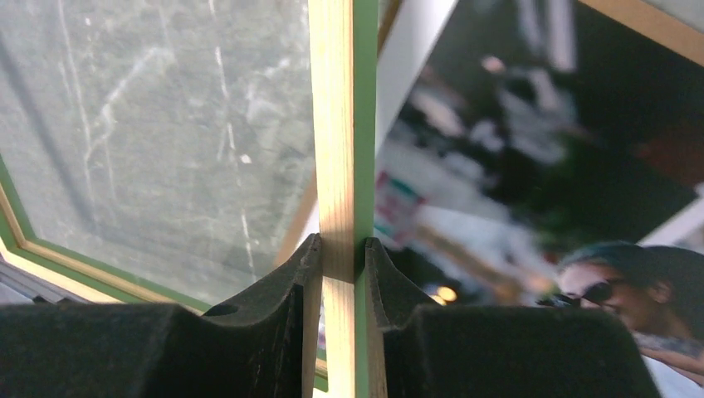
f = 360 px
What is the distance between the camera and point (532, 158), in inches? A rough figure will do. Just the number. 5
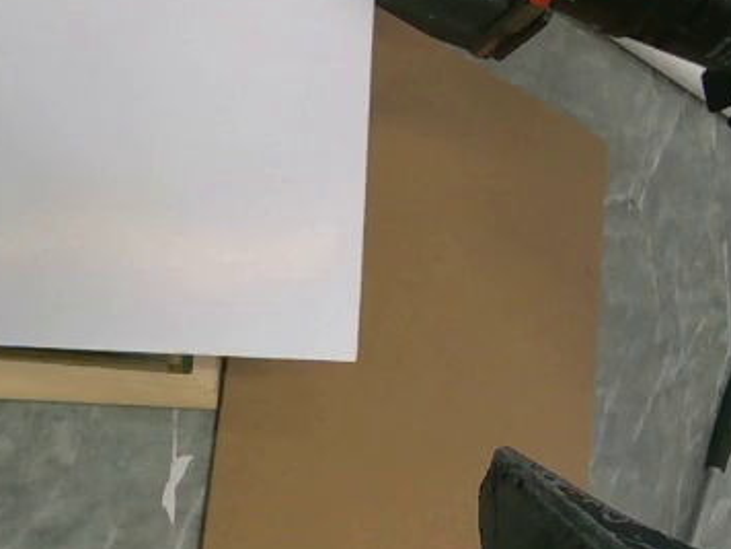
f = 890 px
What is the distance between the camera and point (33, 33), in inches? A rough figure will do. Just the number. 13
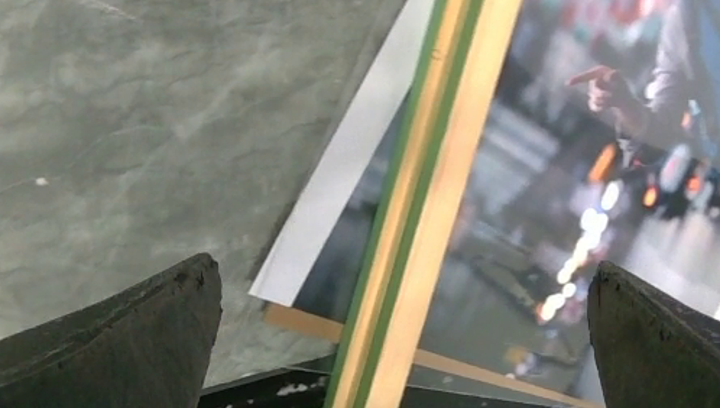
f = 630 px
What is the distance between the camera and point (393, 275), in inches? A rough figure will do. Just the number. 9
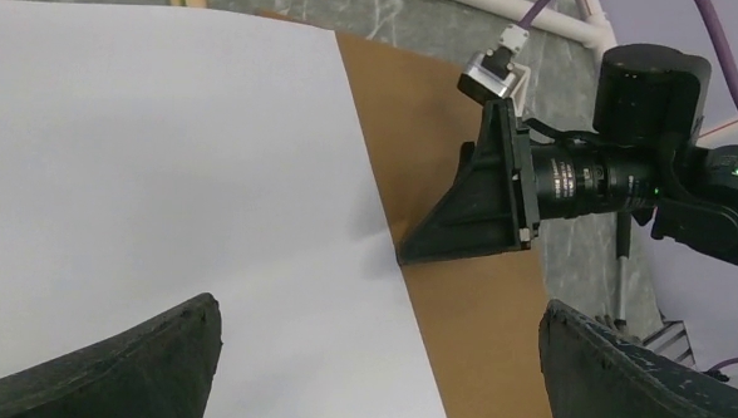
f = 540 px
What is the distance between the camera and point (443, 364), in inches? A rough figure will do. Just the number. 18
